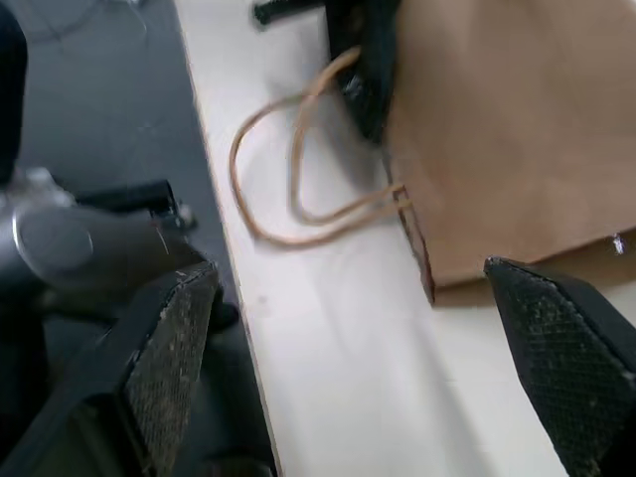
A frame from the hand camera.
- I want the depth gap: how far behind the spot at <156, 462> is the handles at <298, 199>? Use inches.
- 6.3 in.
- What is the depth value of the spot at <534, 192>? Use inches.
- 6.9 in.
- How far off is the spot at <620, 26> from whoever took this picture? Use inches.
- 6.2 in.
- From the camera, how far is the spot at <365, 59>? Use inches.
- 7.9 in.
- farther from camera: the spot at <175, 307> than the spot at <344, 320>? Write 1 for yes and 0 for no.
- 0
